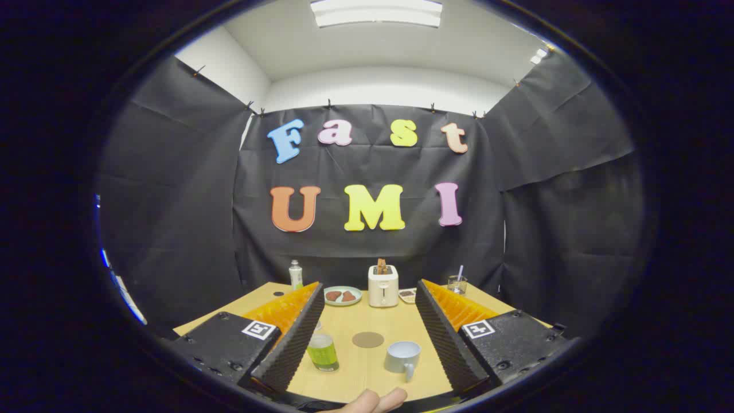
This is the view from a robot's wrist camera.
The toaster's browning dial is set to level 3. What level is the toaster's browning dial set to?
Level 3
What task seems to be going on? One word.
Breakfast
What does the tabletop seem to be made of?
The tabletop seems to be made of light wood.
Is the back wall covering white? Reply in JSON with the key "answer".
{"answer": "no"}
What's the depth to the spot at [380, 215]? [centimetres]
104.7
Is the spot at [295, 274] out past 100 centimetres from the camera?
nope
Distance from the plate at [343, 296] to the round brown coaster at [367, 339]? [centimetres]
37.6
